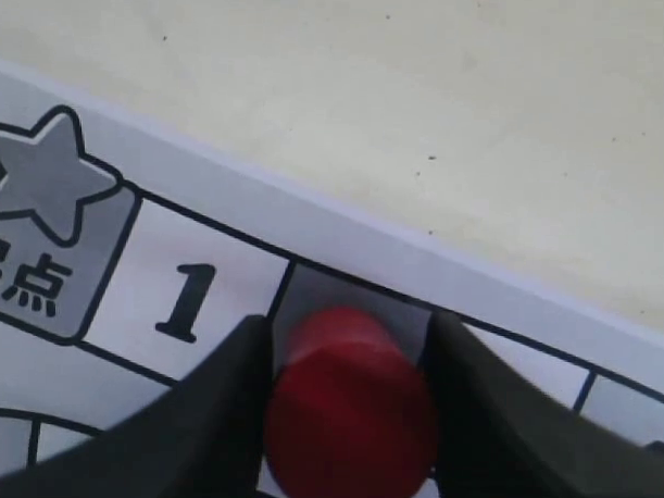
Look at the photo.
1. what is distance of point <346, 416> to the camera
10.3 centimeters.
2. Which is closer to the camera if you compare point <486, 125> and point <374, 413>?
Point <374, 413>.
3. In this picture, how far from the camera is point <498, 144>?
15.6 centimeters.
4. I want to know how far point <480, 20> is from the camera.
15.4 centimeters.
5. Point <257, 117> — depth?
15.3 centimeters.
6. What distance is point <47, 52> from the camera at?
15.0 centimeters.
